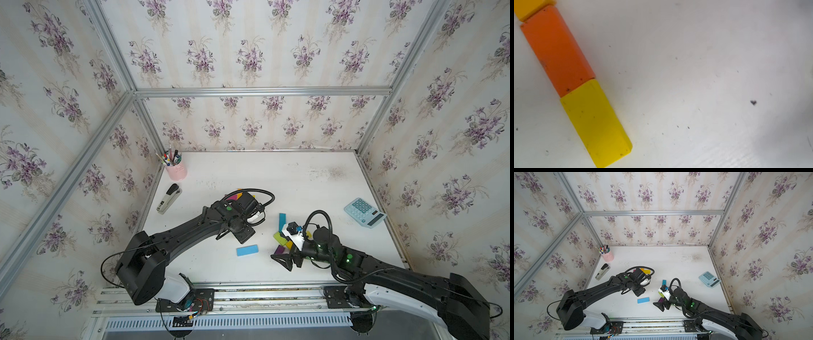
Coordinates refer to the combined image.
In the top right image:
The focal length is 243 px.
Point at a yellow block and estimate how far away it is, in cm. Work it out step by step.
Pixel: (597, 125)
Edge pixels: (577, 88), (616, 160)
Size in the image = √((616 - 577)² + (160 - 88)²) = 82 px
True size ≈ 6.0 cm
Depth = focal length · true size / size in the image = 243 · 6.0 / 82 = 17.8 cm
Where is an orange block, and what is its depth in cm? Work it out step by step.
Pixel: (557, 50)
Edge pixels: (535, 13), (578, 87)
Size in the image = √((578 - 535)² + (87 - 13)²) = 86 px
True size ≈ 6.1 cm
Depth = focal length · true size / size in the image = 243 · 6.1 / 86 = 17.2 cm
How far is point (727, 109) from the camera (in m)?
0.19
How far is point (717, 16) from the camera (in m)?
0.19
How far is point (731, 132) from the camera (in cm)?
19.2
